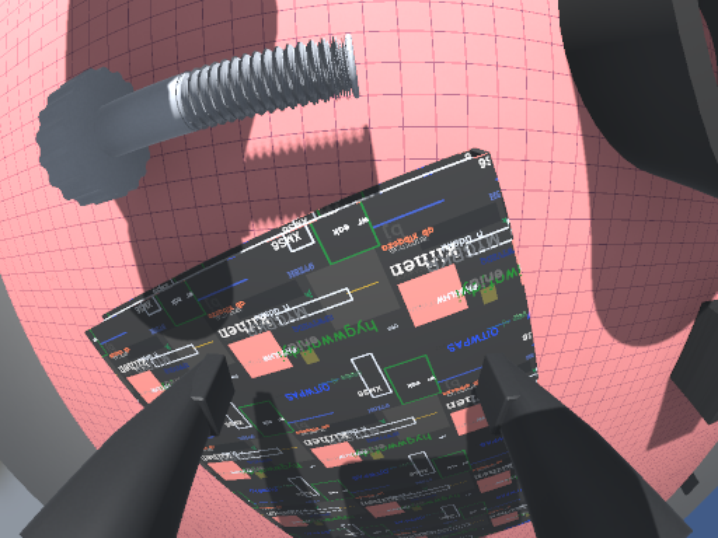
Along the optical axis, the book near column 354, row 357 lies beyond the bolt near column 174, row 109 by 4.2 cm.
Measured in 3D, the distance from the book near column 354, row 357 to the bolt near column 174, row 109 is 8.6 cm.
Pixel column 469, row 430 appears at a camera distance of 12.3 cm.
